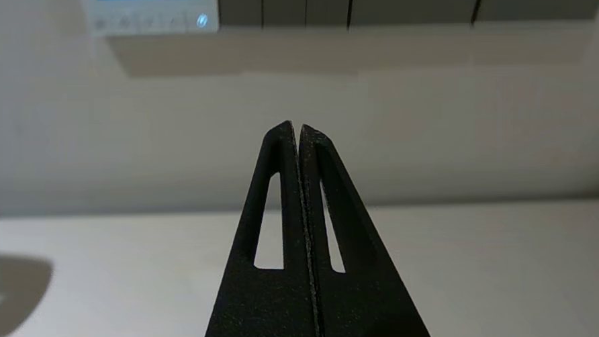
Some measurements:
Q: Can you see whether the surface at <138, 321> or the surface at <348, 119> is farther from the camera?
(A) the surface at <348, 119> (B) the surface at <138, 321>
A: (A) the surface at <348, 119>
Q: What depth would a depth sensor at the camera report for the surface at <161, 194>?
(A) 21.1 cm (B) 41.5 cm
A: (B) 41.5 cm
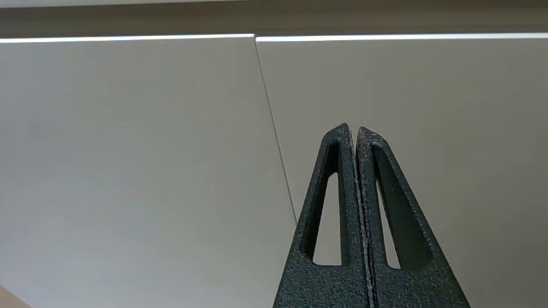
Q: Can you see whether the surface at <187, 252> or the surface at <186, 38> is farther from the camera?
(A) the surface at <187, 252> (B) the surface at <186, 38>
A: (A) the surface at <187, 252>
Q: What depth would a depth sensor at the camera report for the surface at <409, 29>?
(A) 26.1 cm (B) 84.8 cm (C) 47.1 cm
A: (A) 26.1 cm
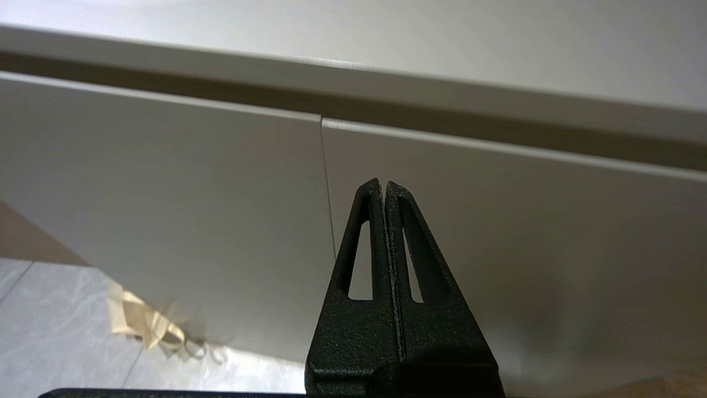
Q: Can you see whether the surface at <493, 22> or the surface at <636, 246> is farther from the camera?
(A) the surface at <493, 22> (B) the surface at <636, 246>
A: (B) the surface at <636, 246>
Q: What depth would a depth sensor at the camera report for the surface at <188, 370>?
(A) 149.8 cm (B) 72.4 cm (C) 215.5 cm (D) 104.1 cm
A: (D) 104.1 cm
